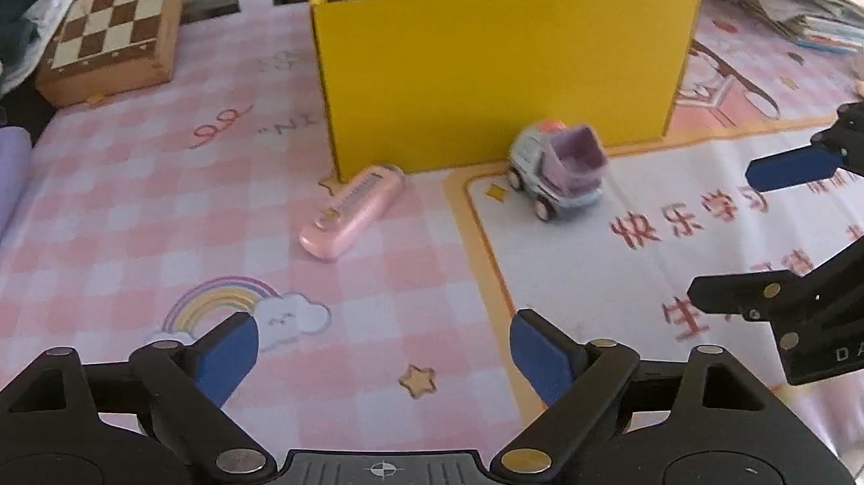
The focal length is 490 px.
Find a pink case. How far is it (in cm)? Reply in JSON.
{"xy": [352, 211], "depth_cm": 26.6}
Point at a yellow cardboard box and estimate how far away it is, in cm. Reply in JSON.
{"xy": [502, 71], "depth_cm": 26.1}
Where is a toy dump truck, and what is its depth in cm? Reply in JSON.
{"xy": [560, 169], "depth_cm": 24.4}
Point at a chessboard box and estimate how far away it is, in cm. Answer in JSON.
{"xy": [124, 6], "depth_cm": 41.3}
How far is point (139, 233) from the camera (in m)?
0.285
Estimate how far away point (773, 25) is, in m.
0.492
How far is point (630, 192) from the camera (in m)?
0.281
